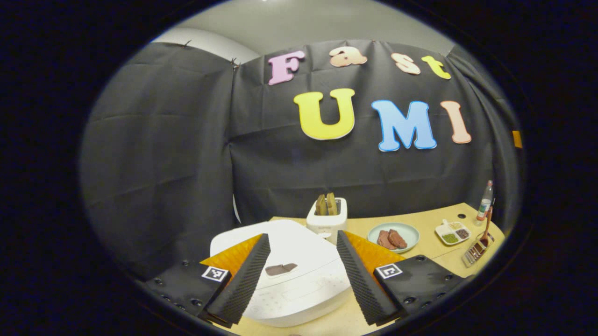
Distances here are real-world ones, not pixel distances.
[INFO] Distance (pixel (263, 95), pixel (392, 137)): 90 centimeters
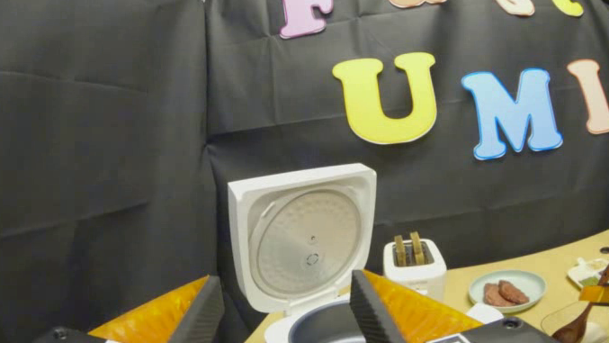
[INFO] Distance (pixel (210, 221), pixel (75, 151)): 64 centimeters
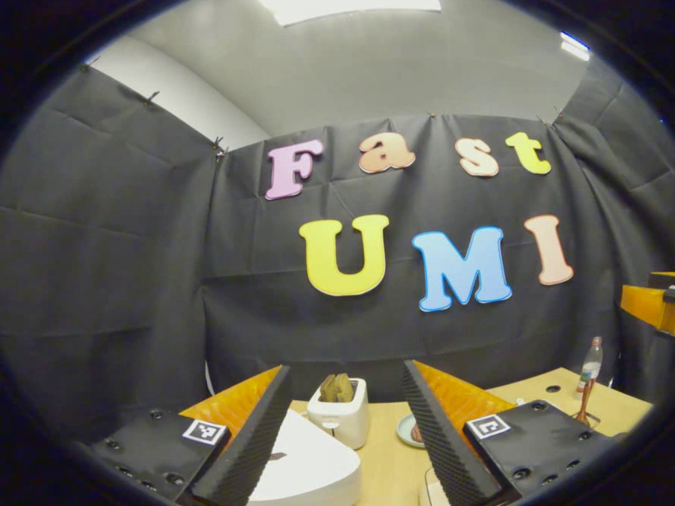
[INFO] Distance (pixel (226, 146), pixel (307, 220)): 103 centimeters
